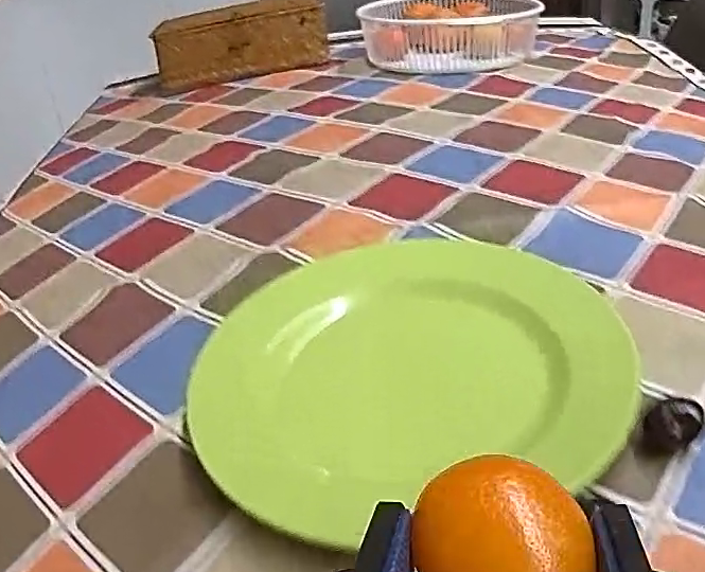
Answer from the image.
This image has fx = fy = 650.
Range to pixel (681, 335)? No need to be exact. 32 cm.
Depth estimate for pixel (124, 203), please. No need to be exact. 57 cm.
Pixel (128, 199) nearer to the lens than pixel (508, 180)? No.
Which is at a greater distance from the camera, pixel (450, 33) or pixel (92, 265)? Pixel (450, 33).
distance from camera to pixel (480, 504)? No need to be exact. 11 cm.
